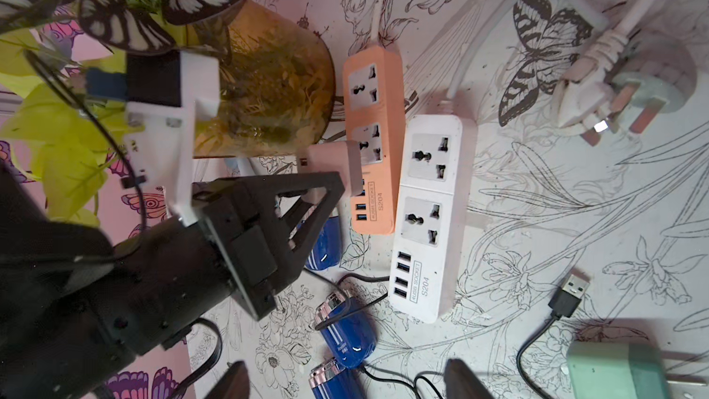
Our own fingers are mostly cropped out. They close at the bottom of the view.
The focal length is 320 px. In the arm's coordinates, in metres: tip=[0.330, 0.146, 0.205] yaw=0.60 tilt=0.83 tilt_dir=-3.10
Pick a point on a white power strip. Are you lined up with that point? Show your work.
White power strip: pixel (440, 137)
Going straight down, the gripper lands at: (525, 260)
Offset right in the image ≈ -0.055 m
Offset up in the image ≈ 0.087 m
Image right, in the arm's axes = (cos(yaw), sin(yaw)) = (cos(0.60), sin(0.60)) = (0.825, 0.565)
Image up, in the arm's axes = (-sin(yaw), cos(yaw)) = (-0.565, 0.825)
Move = offset right · image right + offset up · image up = -0.055 · (0.825, 0.565) + 0.087 · (-0.565, 0.825) = (-0.095, 0.041) m
New position = tip + move = (0.330, 0.146) + (-0.095, 0.041) = (0.235, 0.187) m
Length of the move = √((-0.095)² + 0.041²) = 0.103 m
Lined up (within 0.02 m)? 0.103 ≥ 0.02, so no
